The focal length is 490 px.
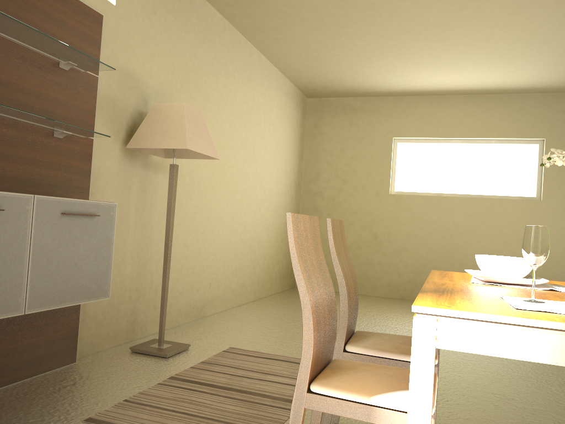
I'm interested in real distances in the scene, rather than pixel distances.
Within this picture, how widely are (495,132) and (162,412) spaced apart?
6.03m

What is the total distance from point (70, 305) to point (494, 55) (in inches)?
196

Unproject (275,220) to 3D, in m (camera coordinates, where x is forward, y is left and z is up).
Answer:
(6.65, 0.09, -0.12)

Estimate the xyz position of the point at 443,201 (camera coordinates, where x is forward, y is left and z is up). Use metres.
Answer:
(7.01, -2.31, 0.15)

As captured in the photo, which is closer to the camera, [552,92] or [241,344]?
[241,344]

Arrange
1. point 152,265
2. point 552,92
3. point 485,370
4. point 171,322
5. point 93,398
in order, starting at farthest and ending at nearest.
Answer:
point 552,92 → point 171,322 → point 152,265 → point 485,370 → point 93,398

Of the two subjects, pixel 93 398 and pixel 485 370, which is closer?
pixel 93 398

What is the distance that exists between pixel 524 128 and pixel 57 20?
6.03 m

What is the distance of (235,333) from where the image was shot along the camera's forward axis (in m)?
4.28

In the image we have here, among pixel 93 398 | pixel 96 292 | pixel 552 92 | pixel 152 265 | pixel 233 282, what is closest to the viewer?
pixel 93 398

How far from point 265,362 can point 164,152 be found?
5.89ft

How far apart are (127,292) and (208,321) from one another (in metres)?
1.23

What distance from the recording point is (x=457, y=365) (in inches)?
147

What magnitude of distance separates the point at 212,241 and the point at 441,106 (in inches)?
162

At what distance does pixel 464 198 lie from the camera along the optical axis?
692 centimetres

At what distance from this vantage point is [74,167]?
302 centimetres

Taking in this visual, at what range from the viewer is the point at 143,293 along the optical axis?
386cm

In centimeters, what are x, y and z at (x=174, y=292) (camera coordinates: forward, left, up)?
(430, 95, -71)

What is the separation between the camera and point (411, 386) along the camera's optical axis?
1.26m

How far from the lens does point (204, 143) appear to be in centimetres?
357

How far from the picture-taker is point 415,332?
1.27 m

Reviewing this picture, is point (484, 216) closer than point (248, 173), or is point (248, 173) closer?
point (248, 173)

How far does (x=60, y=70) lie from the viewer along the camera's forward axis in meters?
2.88
